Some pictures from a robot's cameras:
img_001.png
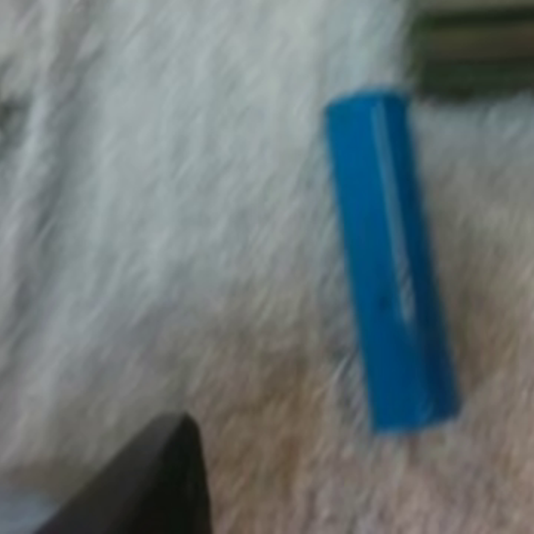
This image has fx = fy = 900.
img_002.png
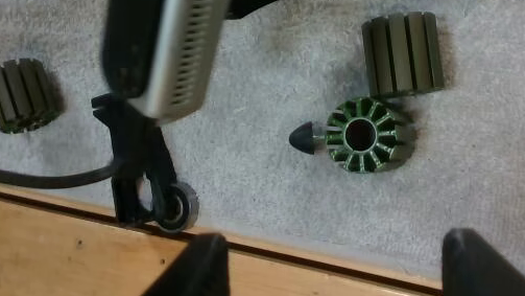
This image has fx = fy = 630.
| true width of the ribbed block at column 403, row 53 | 38 millimeters |
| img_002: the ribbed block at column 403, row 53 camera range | 325 millimeters |
